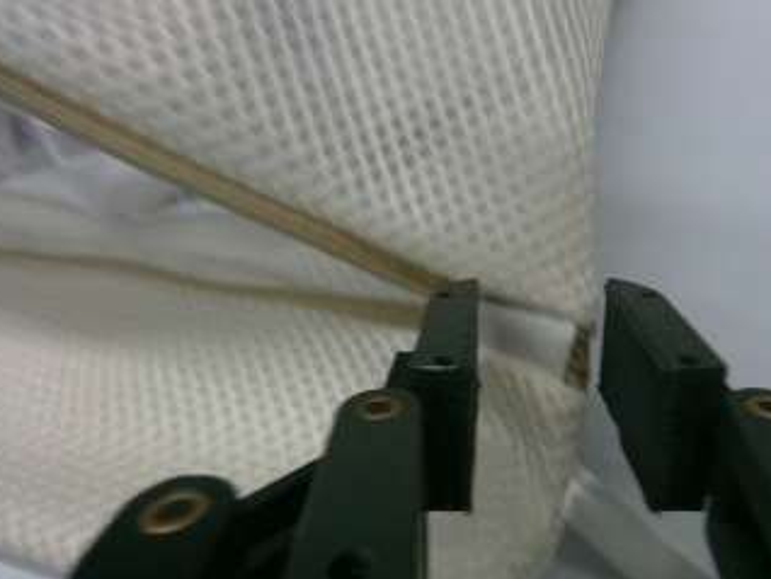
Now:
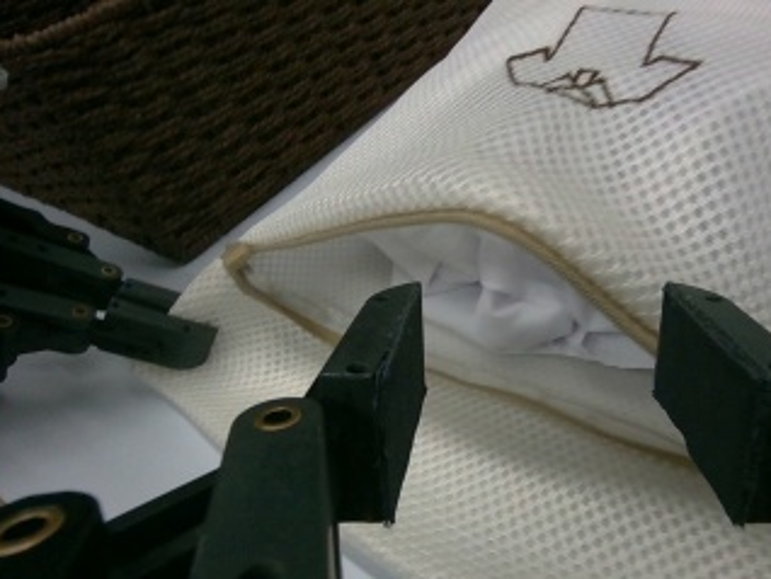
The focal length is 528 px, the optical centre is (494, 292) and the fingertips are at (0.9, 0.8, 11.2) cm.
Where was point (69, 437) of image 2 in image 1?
out of view
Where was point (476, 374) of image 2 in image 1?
[74, 246]
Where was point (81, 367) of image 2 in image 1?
out of view
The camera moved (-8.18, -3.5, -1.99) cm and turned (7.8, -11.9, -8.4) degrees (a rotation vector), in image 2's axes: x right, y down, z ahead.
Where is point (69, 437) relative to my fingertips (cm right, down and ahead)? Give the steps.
In image 1: out of view, so can't triangulate
Depth ≈ 22.1 cm
Right of the camera ≈ -18.0 cm
Down from the camera ≈ 6.2 cm
Offset = (right, down, depth) − fingertips = (-18.0, 6.2, 22.1) − (0.9, 0.8, 11.2) = (-18.9, 5.4, 10.9) cm
Would the fingertips close on that exact spot? no
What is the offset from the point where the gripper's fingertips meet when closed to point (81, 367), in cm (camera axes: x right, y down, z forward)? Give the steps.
In image 1: out of view, so can't triangulate
Depth ≈ 24.8 cm
Right of the camera ≈ -19.6 cm
Down from the camera ≈ 3.6 cm
Offset = (right, down, depth) − fingertips = (-19.6, 3.6, 24.8) − (0.9, 0.8, 11.2) = (-20.5, 2.8, 13.6) cm
Would the fingertips close on that exact spot? no
